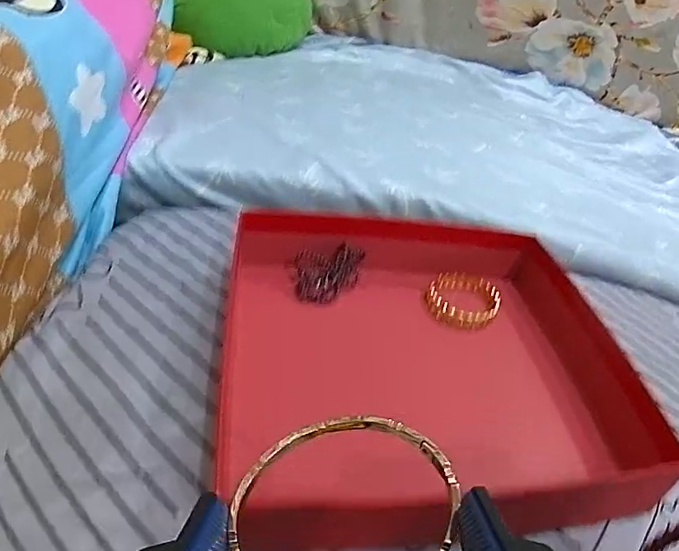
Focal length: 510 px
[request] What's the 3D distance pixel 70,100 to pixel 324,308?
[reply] About 26.6 centimeters
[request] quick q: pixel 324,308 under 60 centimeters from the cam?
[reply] Yes
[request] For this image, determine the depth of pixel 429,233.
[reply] About 39.1 centimeters
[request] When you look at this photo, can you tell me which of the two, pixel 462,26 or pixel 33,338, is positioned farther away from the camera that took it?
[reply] Pixel 462,26
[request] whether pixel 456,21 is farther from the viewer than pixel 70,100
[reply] Yes
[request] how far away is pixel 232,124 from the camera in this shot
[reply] About 54.7 centimeters
